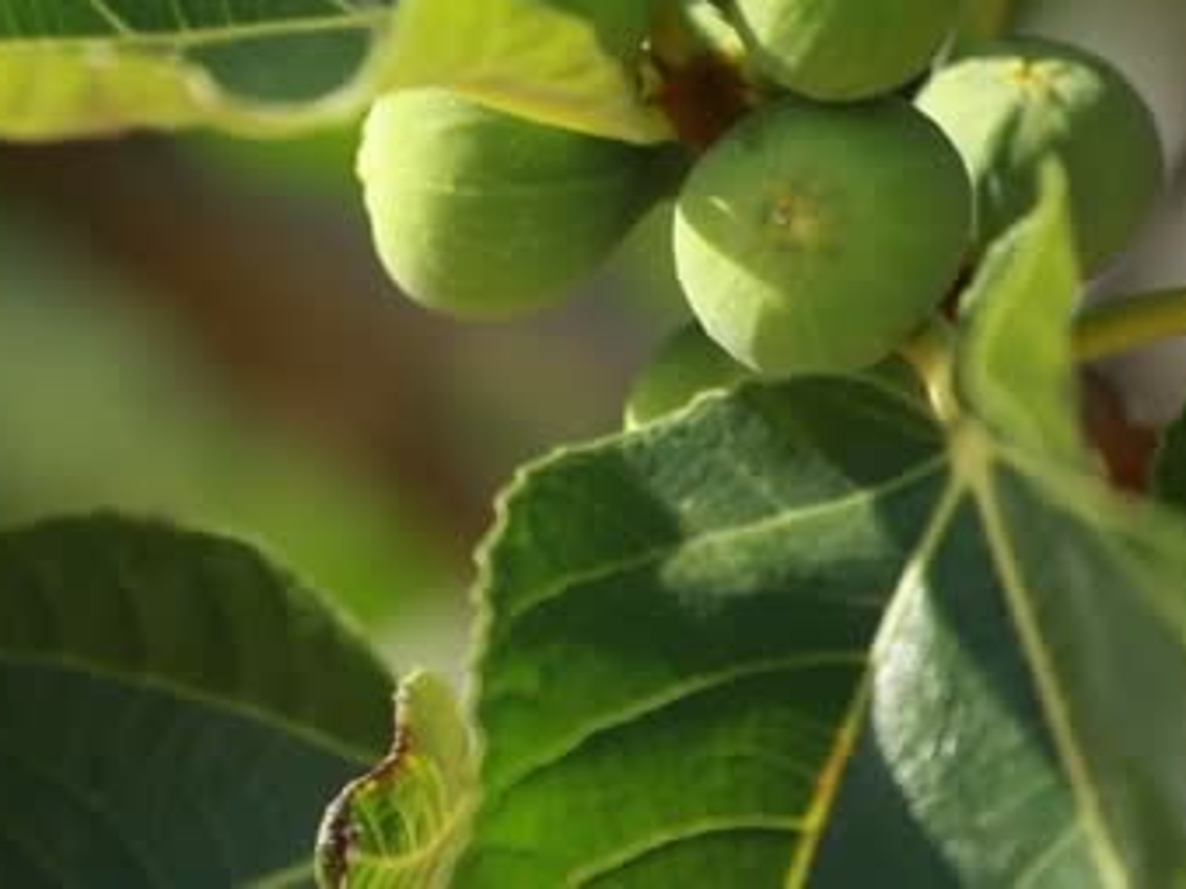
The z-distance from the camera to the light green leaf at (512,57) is 59.2 centimetres.
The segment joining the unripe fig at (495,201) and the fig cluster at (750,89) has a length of 3.5 centimetres.
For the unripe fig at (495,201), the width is 3.3 centimetres.
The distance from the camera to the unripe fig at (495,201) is 64.2 centimetres.
